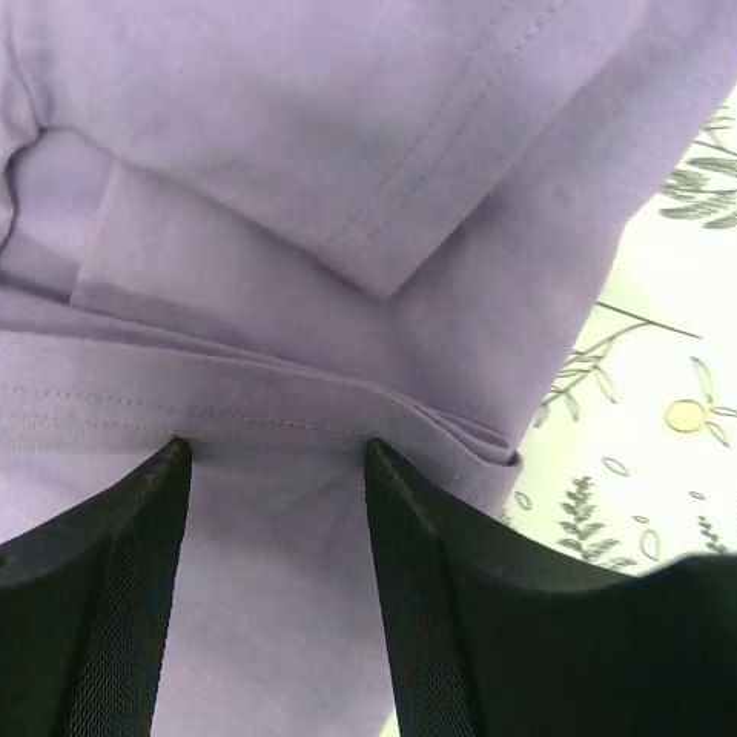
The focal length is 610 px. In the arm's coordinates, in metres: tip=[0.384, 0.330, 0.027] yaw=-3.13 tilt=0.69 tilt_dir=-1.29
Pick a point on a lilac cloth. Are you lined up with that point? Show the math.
Lilac cloth: at (275, 234)
Going straight down, the gripper lands at: (275, 452)
Gap right in the image ~ -0.001 m
Gap up in the image ~ 0.053 m
Image right, in the arm's axes = (cos(yaw), sin(yaw)) = (cos(-3.13), sin(-3.13)) = (-1.000, -0.012)
Image up, in the arm's axes = (-sin(yaw), cos(yaw)) = (0.012, -1.000)
Move = gap right * image right + gap up * image up = -0.001 * (-1.000, -0.012) + 0.053 * (0.012, -1.000) = (0.002, -0.053) m
Target = tip + move = (0.384, 0.330) + (0.002, -0.053) = (0.386, 0.277) m
Length of the move = sqrt(0.002**2 + (-0.053)**2) = 0.053 m
Lined up (within 0.02 m)? 0.053 >= 0.02, so no
